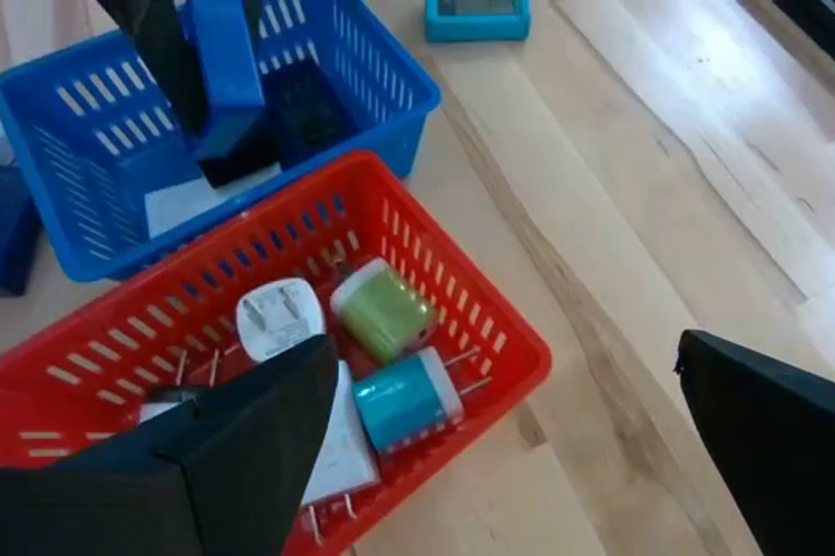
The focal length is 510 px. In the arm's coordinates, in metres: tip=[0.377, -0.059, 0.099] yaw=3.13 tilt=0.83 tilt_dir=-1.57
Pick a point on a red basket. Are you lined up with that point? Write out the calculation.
Red basket: at (64, 386)
Spot straight below the gripper: (510, 414)
Offset right in the image ≈ -0.154 m
Offset up in the image ≈ 0.011 m
Image right, in the arm's axes = (cos(yaw), sin(yaw)) = (cos(3.13), sin(3.13)) = (-1.000, 0.012)
Image up, in the arm's axes = (-sin(yaw), cos(yaw)) = (-0.012, -1.000)
Move = offset right · image right + offset up · image up = -0.154 · (-1.000, 0.012) + 0.011 · (-0.012, -1.000) = (0.154, -0.013) m
Target = tip + move = (0.377, -0.059) + (0.154, -0.013) = (0.531, -0.072) m
Distance to move = √(0.154² + (-0.013)²) = 0.155 m
Lined up (within 0.02 m)? 0.155 ≥ 0.02, so no
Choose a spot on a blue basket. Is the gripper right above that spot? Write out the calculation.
Blue basket: at (84, 110)
Spot straight below the gripper: (510, 414)
Offset right in the image ≈ -0.191 m
Offset up in the image ≈ 0.138 m
Image right, in the arm's axes = (cos(yaw), sin(yaw)) = (cos(3.13), sin(3.13)) = (-1.000, 0.012)
Image up, in the arm's axes = (-sin(yaw), cos(yaw)) = (-0.012, -1.000)
Move = offset right · image right + offset up · image up = -0.191 · (-1.000, 0.012) + 0.138 · (-0.012, -1.000) = (0.189, -0.140) m
Target = tip + move = (0.377, -0.059) + (0.189, -0.140) = (0.566, -0.199) m
Distance to move = √(0.189² + (-0.140)²) = 0.235 m
Lined up (within 0.02 m)? 0.235 ≥ 0.02, so no
